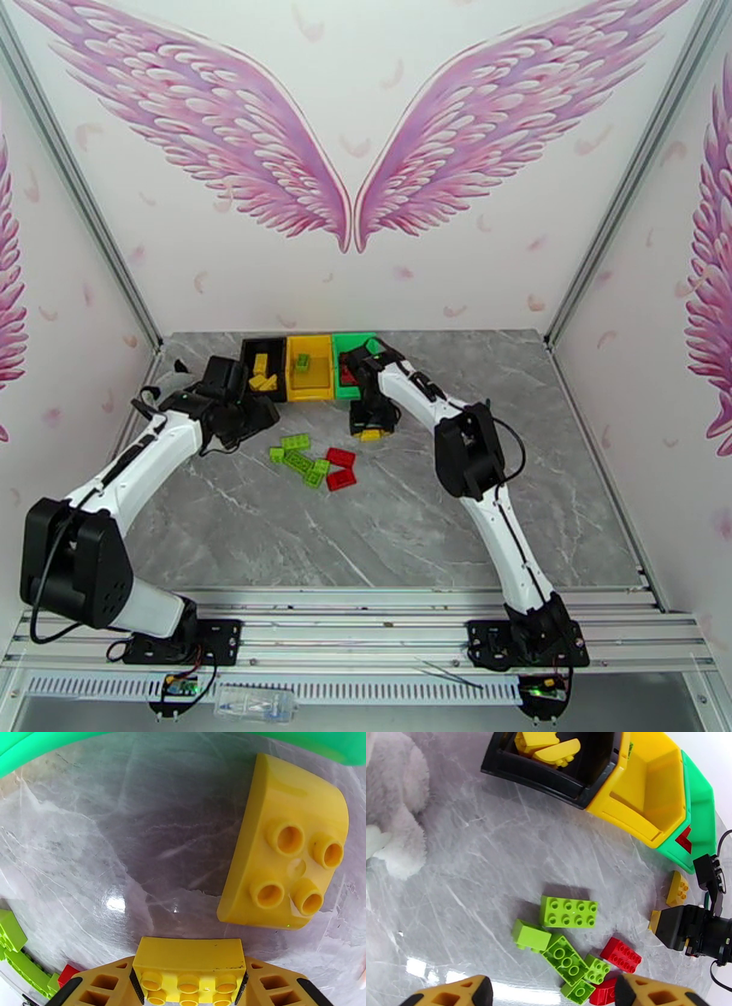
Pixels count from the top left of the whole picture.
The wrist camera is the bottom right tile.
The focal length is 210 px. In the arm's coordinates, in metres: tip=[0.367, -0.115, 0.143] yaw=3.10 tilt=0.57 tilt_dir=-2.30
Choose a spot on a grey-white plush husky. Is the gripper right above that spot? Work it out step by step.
Grey-white plush husky: at (395, 805)
Going straight down, the gripper lands at: (508, 922)
Gap right in the image ≈ -0.103 m
Gap up in the image ≈ 0.104 m
Image right, in the arm's axes = (cos(yaw), sin(yaw)) = (cos(3.10), sin(3.10)) = (-0.999, 0.042)
Image up, in the arm's axes = (-sin(yaw), cos(yaw)) = (-0.042, -0.999)
Move = gap right × image right + gap up × image up = -0.103 × (-0.999, 0.042) + 0.104 × (-0.042, -0.999) = (0.099, -0.108) m
Target = tip + move = (0.367, -0.115) + (0.099, -0.108) = (0.466, -0.223) m
Distance to move = √(0.099² + (-0.108)²) = 0.147 m
Lined up (within 0.02 m)? 0.147 ≥ 0.02, so no
